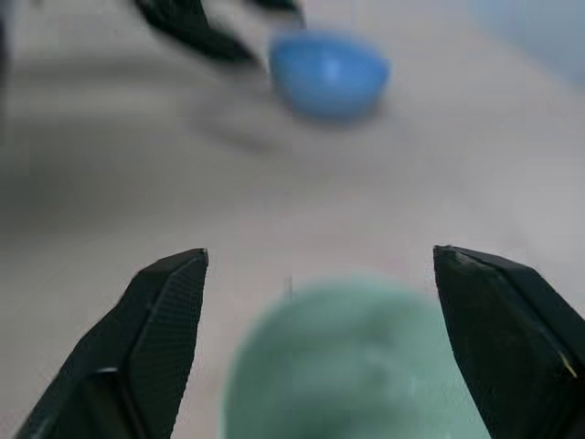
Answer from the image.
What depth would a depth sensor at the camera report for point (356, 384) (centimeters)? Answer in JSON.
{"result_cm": 18.5}
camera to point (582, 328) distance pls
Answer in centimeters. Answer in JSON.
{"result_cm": 5.9}
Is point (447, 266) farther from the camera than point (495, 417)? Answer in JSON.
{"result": true}
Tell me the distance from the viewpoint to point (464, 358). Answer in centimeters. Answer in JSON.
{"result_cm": 8.2}
